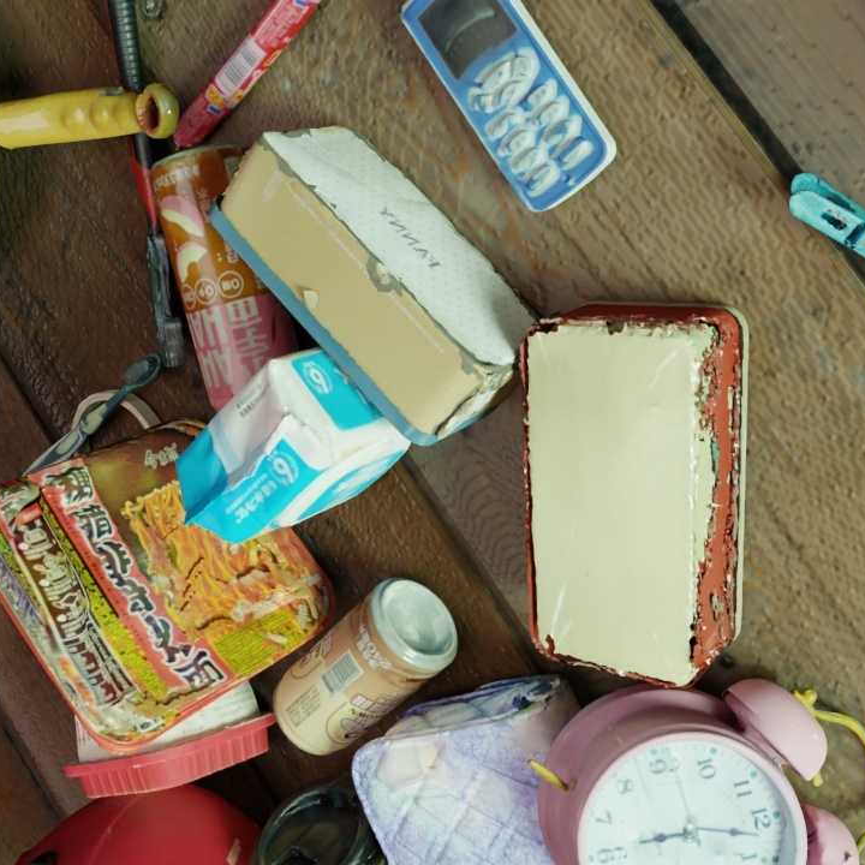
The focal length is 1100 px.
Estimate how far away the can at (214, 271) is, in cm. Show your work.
Edge pixels: (179, 151), (245, 384)
Actual span ~ 13.7 cm
Span in the image = sqrt((245 - 179)**2 + (384 - 151)**2) = 242 px
Distance = focal length * actual span / span in the image = 1100 * 13.7 / 242 = 62.3 cm
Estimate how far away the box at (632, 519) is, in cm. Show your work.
Edge pixels: (637, 304), (637, 680)
Actual span ~ 17.1 cm
Span in the image = 680 - 304 = 376 px
Distance = focal length * actual span / span in the image = 1100 * 17.1 / 376 = 50.0 cm
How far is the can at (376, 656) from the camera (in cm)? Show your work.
Edge pixels: (289, 740), (440, 598)
Actual span ~ 12.0 cm
Span in the image = sqrt((440 - 289)**2 + (740 - 598)**2) = 207 px
Distance = focal length * actual span / span in the image = 1100 * 12.0 / 207 = 63.8 cm
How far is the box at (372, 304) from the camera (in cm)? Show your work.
Edge pixels: (255, 143), (498, 404)
Actual span ~ 17.7 cm
Span in the image = sqrt((498 - 255)**2 + (404 - 143)**2) = 357 px
Distance = focal length * actual span / span in the image = 1100 * 17.7 / 357 = 54.5 cm
